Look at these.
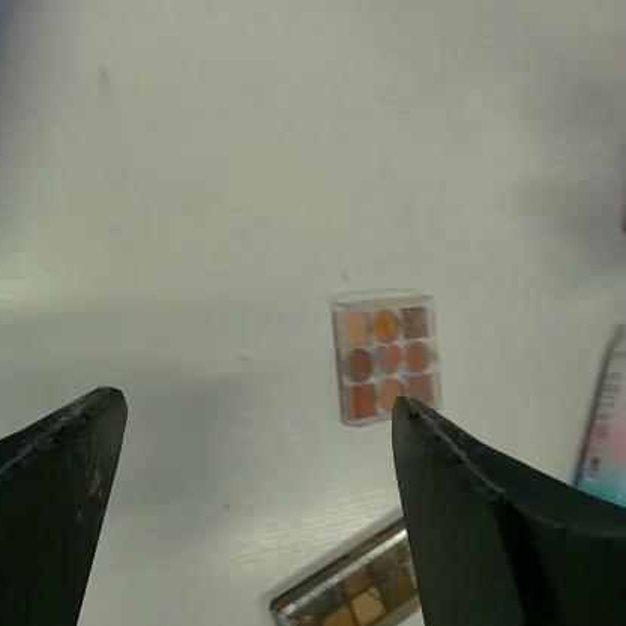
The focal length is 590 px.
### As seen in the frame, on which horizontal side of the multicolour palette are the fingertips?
Left

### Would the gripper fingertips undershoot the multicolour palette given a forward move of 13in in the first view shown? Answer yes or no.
No

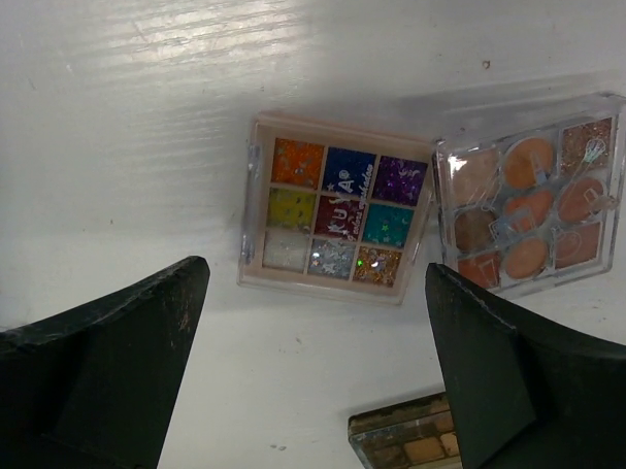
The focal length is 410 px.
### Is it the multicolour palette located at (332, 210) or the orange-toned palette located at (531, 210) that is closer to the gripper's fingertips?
The multicolour palette

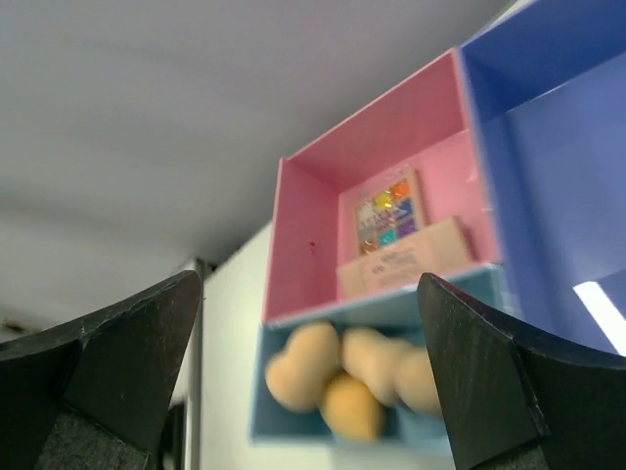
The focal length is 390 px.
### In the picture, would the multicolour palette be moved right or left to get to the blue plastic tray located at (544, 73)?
Right

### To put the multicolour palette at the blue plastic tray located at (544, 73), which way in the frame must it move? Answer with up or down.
Up

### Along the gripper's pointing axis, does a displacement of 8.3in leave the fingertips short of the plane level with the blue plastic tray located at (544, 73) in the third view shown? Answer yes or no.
No

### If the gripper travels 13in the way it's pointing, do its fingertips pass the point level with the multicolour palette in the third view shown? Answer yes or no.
Yes

